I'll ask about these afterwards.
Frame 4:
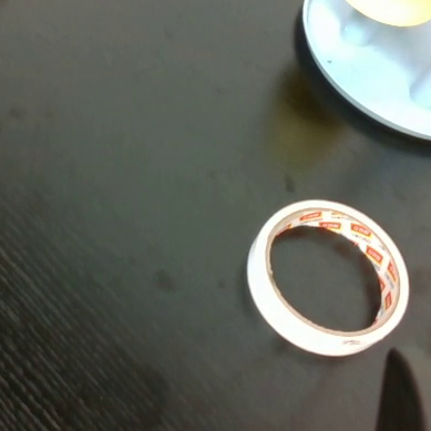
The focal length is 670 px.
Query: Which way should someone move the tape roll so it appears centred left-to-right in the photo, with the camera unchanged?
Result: left
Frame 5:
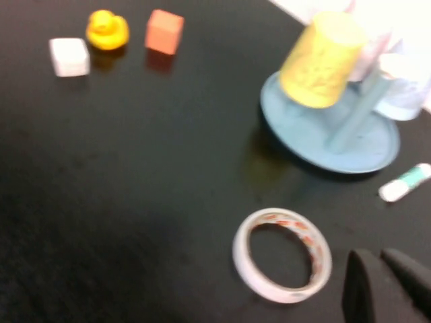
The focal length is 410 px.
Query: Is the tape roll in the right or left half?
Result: right
